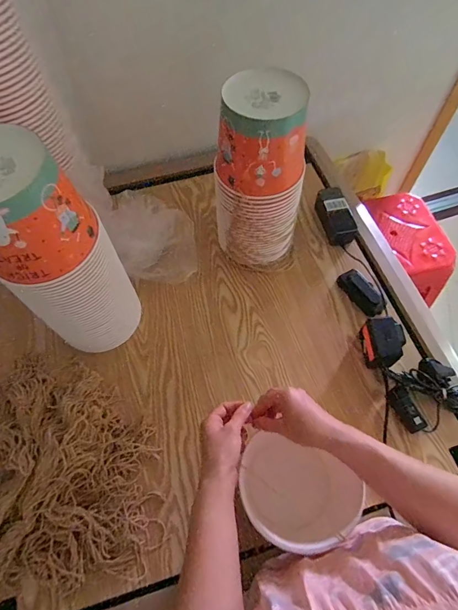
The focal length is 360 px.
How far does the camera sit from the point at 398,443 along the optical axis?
615 millimetres

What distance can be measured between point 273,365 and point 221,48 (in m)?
1.498

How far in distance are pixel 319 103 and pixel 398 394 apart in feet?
5.068

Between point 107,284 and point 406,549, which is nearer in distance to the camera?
point 406,549

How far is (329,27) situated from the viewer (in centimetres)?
145.1

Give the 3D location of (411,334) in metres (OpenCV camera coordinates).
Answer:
(0.360, 0.058, 0.714)

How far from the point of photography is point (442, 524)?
1.254ft

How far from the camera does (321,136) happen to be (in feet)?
5.957

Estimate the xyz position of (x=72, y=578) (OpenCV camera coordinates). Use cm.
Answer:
(-22.8, 39.9, 52.7)

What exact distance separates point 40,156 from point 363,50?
150.7cm

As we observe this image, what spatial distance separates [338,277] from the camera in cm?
76.2

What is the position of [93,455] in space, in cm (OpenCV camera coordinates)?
(-21.6, 24.0, 57.7)

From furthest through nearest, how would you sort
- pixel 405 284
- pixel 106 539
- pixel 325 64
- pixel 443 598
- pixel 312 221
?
pixel 325 64
pixel 312 221
pixel 405 284
pixel 106 539
pixel 443 598

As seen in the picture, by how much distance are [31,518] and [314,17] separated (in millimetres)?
1844

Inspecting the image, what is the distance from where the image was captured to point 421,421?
610 mm

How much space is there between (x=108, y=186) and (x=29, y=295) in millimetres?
300

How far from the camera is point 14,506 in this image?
53.6 cm

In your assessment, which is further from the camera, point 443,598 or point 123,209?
point 123,209

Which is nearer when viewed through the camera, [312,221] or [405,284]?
[405,284]

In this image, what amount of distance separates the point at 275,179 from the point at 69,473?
0.561 meters

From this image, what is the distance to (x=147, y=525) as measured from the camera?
22.13 inches

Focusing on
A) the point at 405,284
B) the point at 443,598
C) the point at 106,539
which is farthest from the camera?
the point at 405,284

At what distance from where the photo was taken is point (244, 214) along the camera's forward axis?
64.5 cm
